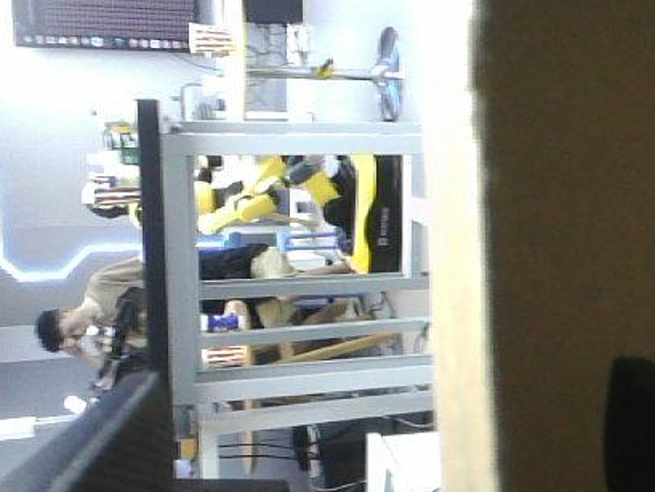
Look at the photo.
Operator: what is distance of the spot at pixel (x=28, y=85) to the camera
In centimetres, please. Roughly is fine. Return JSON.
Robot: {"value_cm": 573}
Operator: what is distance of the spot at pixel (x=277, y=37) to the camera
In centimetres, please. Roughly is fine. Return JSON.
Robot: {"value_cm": 588}
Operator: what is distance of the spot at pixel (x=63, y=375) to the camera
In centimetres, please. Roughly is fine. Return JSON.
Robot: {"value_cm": 555}
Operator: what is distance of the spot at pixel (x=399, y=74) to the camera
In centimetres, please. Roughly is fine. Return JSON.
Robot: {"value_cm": 447}
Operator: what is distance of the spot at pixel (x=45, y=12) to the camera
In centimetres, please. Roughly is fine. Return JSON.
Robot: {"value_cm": 575}
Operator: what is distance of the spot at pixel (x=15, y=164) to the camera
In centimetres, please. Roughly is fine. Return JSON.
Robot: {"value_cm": 577}
